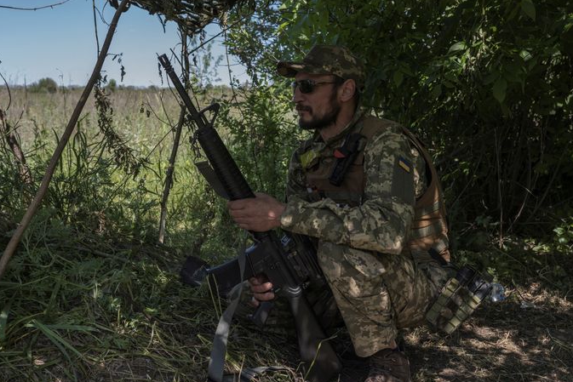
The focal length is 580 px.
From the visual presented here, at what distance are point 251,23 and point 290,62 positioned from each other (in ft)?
5.10

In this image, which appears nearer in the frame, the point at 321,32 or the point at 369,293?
the point at 369,293

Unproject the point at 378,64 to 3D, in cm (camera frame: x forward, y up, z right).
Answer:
(340, 74, 54)

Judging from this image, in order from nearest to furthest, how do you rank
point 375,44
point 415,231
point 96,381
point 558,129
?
point 96,381, point 415,231, point 375,44, point 558,129

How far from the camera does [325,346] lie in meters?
2.63

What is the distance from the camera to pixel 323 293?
9.63 feet

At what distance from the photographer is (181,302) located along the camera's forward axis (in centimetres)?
301

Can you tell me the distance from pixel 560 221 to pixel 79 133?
353 centimetres

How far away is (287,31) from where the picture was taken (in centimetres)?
364

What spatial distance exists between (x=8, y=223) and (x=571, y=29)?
10.4 feet

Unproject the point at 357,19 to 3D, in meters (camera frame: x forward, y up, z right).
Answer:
(3.40, 1.00, 0.41)

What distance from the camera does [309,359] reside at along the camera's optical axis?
8.69 ft

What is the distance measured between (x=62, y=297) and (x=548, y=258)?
11.3 ft

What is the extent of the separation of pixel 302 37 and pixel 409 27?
945mm

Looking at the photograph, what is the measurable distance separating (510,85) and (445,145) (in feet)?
3.46

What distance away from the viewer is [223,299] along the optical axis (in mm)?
3021

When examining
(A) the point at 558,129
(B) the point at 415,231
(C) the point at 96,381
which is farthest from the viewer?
(A) the point at 558,129

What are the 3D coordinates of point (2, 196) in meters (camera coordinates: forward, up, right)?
(3.03, -0.03, -1.49)

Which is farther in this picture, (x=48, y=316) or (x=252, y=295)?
(x=252, y=295)

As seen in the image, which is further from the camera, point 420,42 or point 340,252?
point 420,42

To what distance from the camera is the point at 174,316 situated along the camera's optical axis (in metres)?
2.88

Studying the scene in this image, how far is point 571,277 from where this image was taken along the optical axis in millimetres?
4194

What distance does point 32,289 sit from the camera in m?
2.62
